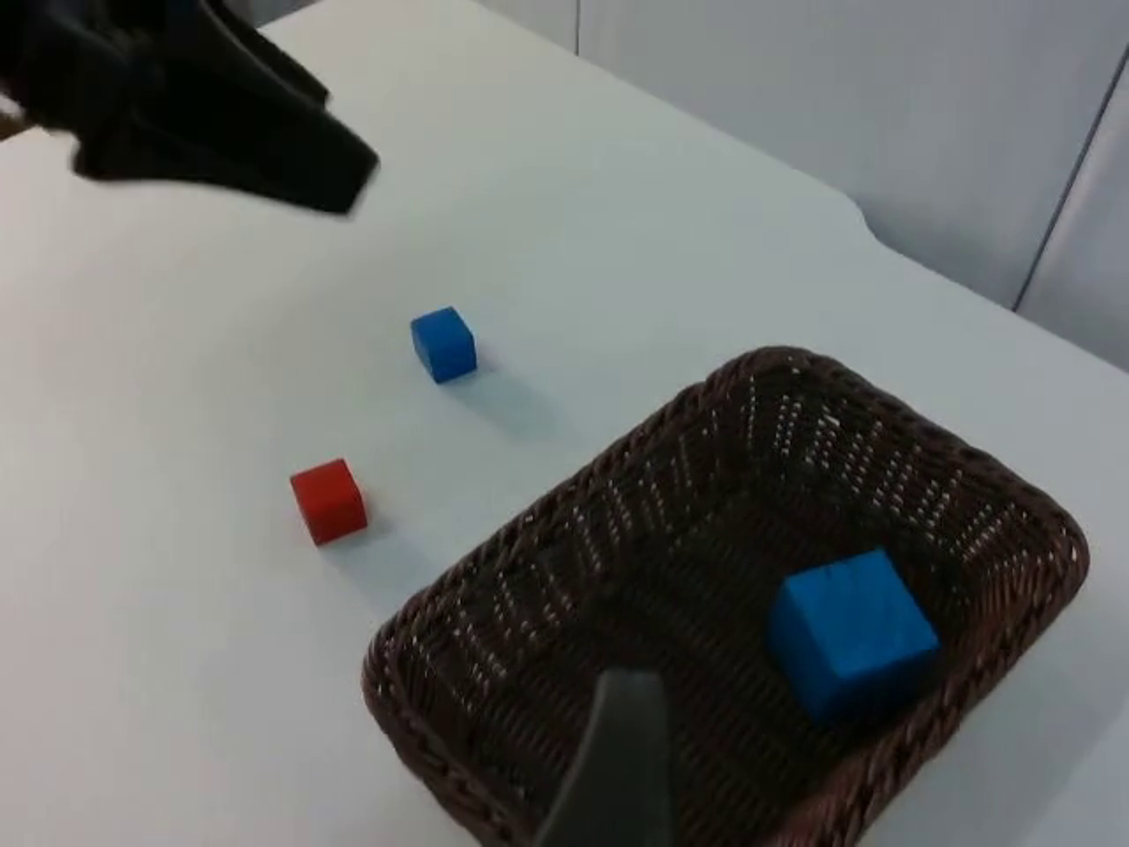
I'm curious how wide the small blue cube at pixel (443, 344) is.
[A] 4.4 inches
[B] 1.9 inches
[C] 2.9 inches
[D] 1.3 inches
D
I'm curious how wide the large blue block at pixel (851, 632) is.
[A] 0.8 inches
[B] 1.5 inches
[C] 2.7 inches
C
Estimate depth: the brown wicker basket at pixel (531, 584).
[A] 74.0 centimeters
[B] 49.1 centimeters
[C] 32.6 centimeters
B
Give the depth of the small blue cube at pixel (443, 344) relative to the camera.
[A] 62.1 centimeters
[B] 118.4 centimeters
A
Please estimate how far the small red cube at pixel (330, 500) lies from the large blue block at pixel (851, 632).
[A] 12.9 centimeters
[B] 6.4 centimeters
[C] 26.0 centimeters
C
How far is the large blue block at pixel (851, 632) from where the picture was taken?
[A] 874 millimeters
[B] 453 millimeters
B
